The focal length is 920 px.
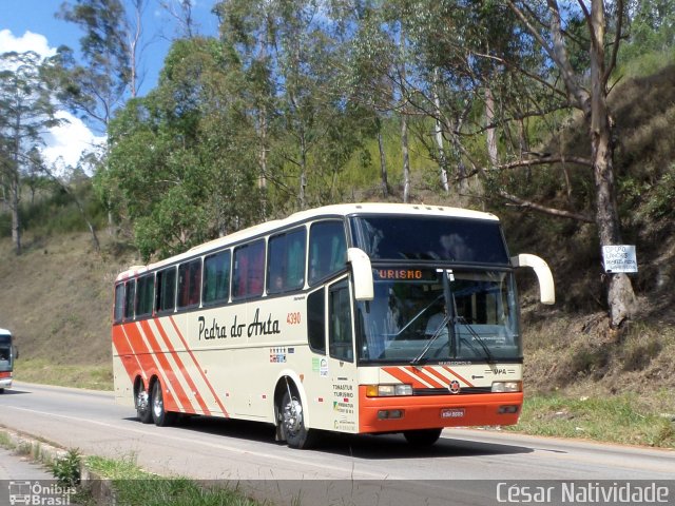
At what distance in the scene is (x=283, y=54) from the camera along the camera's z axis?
3128 centimetres

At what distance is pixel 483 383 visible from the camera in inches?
487

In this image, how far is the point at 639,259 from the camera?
24.1 metres

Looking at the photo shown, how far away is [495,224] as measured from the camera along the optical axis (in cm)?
1326

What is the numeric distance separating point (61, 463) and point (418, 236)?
5.53 meters

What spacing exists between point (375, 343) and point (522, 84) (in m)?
14.0

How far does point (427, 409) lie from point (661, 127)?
18.2 m

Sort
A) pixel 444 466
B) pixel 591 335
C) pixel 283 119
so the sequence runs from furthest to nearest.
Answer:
pixel 283 119 → pixel 591 335 → pixel 444 466

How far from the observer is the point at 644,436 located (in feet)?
47.2

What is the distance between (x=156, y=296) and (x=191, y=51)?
2236 centimetres

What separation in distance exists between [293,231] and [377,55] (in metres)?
12.1

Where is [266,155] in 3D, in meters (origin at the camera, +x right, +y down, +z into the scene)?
(-2.51, -3.44, 32.28)

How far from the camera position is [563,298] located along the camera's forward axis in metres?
25.0

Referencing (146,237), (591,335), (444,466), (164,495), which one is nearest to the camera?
(164,495)

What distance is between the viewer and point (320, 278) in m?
13.1

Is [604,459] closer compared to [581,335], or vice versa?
[604,459]

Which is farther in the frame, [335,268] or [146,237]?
[146,237]

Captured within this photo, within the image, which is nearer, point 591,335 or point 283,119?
point 591,335

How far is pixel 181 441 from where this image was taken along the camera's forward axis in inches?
621

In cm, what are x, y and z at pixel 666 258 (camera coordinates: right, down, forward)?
(841, 15, 2342)

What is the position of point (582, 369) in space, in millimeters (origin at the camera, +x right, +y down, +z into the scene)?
(5559, 2642, 20750)

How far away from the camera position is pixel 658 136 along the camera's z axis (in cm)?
2680

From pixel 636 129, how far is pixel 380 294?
19.0m
